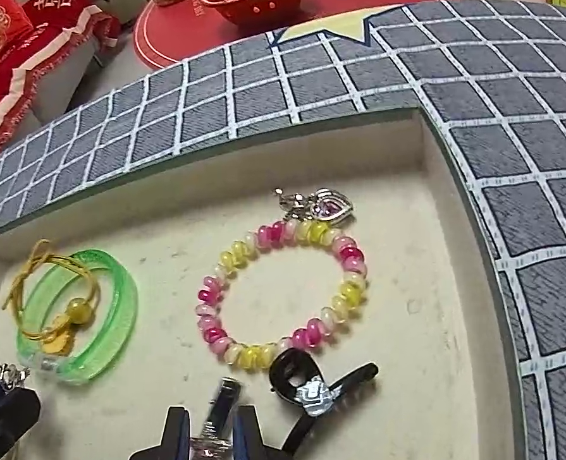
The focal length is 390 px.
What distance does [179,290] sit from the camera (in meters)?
0.17

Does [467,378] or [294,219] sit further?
[294,219]

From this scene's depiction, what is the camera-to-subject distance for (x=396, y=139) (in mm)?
167

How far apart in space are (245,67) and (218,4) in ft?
1.14

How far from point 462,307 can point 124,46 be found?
2.39 m

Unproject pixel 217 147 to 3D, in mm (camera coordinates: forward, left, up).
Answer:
(179, 29, 39)

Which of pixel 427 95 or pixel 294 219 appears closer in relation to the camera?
pixel 294 219

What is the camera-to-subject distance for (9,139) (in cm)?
97.7

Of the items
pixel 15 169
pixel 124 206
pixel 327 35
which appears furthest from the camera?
pixel 15 169

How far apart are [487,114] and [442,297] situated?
122mm

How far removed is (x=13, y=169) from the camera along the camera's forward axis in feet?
1.10

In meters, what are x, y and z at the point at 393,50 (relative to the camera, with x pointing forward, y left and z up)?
(0.250, -0.082, 0.131)

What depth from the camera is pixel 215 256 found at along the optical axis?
0.18 metres

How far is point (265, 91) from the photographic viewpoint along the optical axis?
25.5cm

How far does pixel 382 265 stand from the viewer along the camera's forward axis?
156mm

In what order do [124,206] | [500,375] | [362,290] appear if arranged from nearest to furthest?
[500,375] → [362,290] → [124,206]

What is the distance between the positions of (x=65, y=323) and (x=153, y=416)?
0.238ft

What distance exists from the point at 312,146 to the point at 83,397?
0.16 meters

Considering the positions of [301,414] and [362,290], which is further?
[362,290]

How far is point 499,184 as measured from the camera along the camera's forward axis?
6.55 inches

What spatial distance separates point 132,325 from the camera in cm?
16.8

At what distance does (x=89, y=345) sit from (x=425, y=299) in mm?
144

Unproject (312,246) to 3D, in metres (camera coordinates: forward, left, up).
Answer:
(0.168, -0.012, -0.007)
